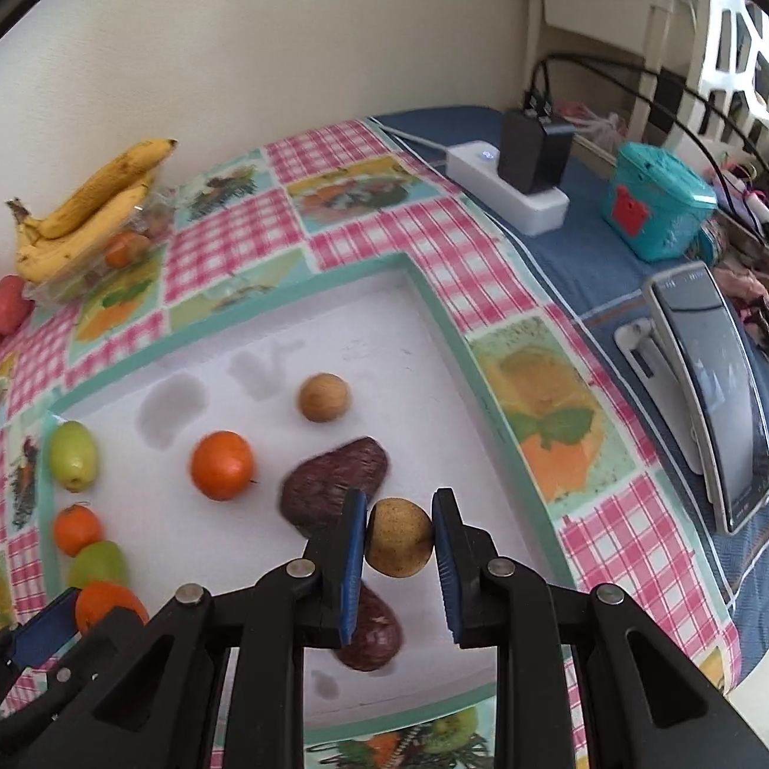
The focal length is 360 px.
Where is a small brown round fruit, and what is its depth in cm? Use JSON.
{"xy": [322, 398], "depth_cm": 17.3}
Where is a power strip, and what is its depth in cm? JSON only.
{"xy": [470, 164], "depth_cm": 25.3}
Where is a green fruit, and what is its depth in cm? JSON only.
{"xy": [102, 562], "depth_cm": 13.4}
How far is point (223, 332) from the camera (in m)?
0.20
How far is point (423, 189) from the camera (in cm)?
26.3
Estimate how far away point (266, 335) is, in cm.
21.6
